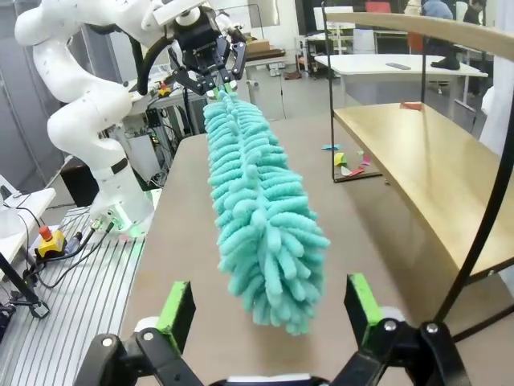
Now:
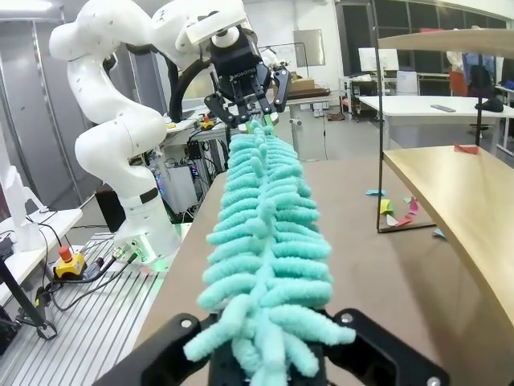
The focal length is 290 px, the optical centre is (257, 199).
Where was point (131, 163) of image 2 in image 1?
[100, 137]
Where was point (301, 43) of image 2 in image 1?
[255, 4]
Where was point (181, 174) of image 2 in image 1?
[141, 143]
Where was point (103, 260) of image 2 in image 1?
[81, 234]
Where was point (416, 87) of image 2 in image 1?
[373, 45]
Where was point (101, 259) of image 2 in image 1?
[79, 233]
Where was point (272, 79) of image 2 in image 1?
[231, 50]
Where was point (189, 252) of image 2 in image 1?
[164, 213]
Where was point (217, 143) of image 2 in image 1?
[175, 109]
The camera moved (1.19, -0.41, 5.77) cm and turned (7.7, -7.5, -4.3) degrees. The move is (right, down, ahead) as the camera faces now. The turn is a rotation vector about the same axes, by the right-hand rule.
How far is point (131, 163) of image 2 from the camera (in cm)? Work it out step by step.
Same point in image 1: (100, 137)
Lens distortion: too large to triangulate
Depth ≈ 70.9 cm
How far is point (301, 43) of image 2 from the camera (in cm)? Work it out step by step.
Same point in image 1: (255, 4)
Lens distortion: too large to triangulate
Depth ≈ 542.5 cm
